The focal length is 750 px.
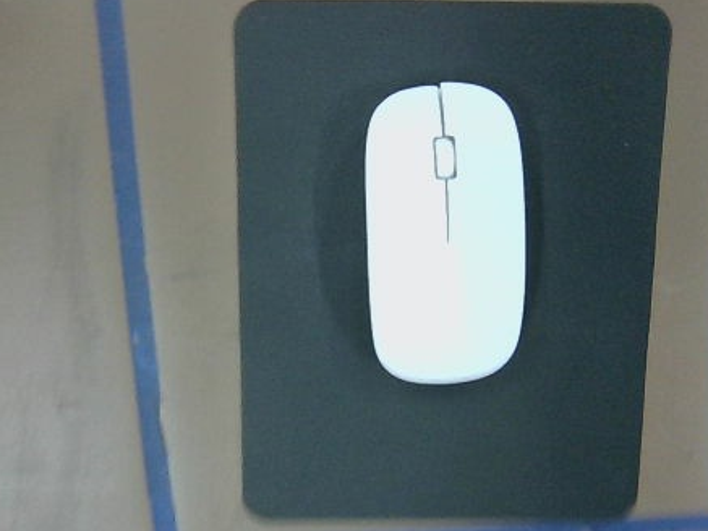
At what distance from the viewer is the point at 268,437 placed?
1.000ft

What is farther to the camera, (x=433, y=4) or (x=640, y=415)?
(x=640, y=415)

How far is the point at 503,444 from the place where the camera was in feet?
1.010

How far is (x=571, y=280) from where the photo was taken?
30.0cm

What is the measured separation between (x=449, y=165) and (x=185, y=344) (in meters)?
0.125

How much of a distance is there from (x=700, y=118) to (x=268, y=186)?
0.170 meters

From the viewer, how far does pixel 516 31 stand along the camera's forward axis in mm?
288

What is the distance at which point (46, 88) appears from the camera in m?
0.285

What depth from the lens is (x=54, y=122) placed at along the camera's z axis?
287mm

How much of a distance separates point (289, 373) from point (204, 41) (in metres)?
0.133

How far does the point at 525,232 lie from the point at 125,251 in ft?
0.518

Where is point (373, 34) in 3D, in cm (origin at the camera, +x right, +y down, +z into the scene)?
(0.7, -8.7, 28.6)

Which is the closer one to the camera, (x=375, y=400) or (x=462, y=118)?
(x=462, y=118)

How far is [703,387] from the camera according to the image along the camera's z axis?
308mm

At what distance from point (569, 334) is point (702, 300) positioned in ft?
0.181

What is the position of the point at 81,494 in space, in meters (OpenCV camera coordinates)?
(-0.113, 0.095, 0.306)

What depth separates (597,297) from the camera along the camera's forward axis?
30.1 centimetres

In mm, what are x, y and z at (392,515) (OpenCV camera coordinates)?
(16, 105, 310)

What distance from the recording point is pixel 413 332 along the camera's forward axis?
0.931 ft

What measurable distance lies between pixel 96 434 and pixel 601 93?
0.242 metres
